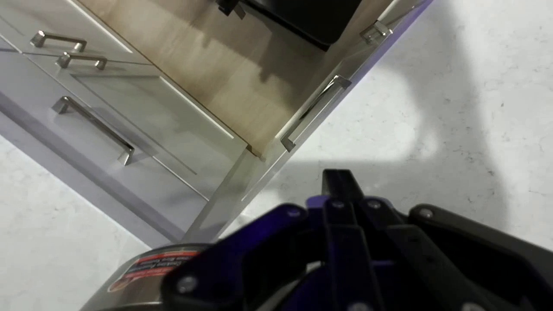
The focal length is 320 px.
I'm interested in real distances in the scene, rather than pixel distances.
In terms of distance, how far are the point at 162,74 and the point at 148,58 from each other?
0.181 m

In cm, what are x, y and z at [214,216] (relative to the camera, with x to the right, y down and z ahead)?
(-12.6, 11.7, 61.8)

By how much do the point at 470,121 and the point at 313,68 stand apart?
0.952m

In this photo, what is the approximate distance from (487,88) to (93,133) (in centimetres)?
57.6

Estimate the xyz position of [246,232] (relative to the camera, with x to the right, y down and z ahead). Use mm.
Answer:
(-11, 26, 108)

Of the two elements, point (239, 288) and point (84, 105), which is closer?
point (239, 288)

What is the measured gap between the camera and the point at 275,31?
123.2 centimetres

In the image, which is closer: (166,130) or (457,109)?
(457,109)

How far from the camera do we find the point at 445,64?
339mm

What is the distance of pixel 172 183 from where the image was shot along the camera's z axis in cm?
60.0

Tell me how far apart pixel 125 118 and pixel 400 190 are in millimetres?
582

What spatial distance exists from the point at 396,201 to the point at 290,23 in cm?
33.1

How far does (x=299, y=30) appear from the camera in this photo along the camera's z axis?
0.524 m

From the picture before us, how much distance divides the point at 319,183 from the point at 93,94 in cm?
55.0

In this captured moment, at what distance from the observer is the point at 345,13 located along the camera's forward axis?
0.511 metres

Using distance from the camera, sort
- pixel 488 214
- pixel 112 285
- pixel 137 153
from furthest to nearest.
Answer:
pixel 137 153
pixel 488 214
pixel 112 285

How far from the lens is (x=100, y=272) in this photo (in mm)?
410

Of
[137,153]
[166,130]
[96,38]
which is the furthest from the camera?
[96,38]

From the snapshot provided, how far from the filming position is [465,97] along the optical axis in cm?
34.7

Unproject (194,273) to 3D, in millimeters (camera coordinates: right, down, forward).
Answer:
(-24, 33, 89)

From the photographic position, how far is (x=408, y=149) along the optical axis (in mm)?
362

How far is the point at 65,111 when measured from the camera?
1.752 feet

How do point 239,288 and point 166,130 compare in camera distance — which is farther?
point 166,130
